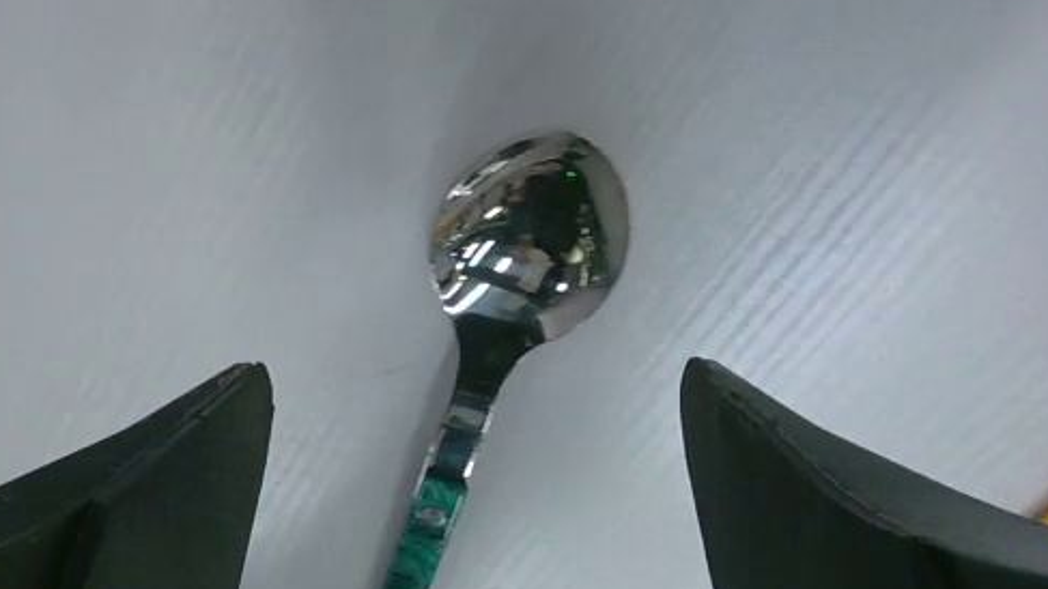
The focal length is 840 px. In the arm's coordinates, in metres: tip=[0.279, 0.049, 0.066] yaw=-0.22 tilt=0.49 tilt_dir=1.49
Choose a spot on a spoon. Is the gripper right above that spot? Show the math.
Spoon: pixel (530, 237)
Spot straight below the gripper: (486, 306)
Error right in the picture ≈ 0.009 m
Error up in the picture ≈ 0.018 m
Picture right, in the arm's axes = (cos(yaw), sin(yaw)) = (cos(-0.22), sin(-0.22)) = (0.976, -0.218)
Picture up, in the arm's axes = (-sin(yaw), cos(yaw)) = (0.218, 0.976)
Move = error right × picture right + error up × picture up = 0.009 × (0.976, -0.218) + 0.018 × (0.218, 0.976) = (0.013, 0.016) m
Goal = tip + move = (0.279, 0.049) + (0.013, 0.016) = (0.292, 0.065) m
Length of the move = √(0.013² + 0.016²) = 0.021 m
Lined up (within 0.02 m)? 0.021 ≥ 0.02, so no
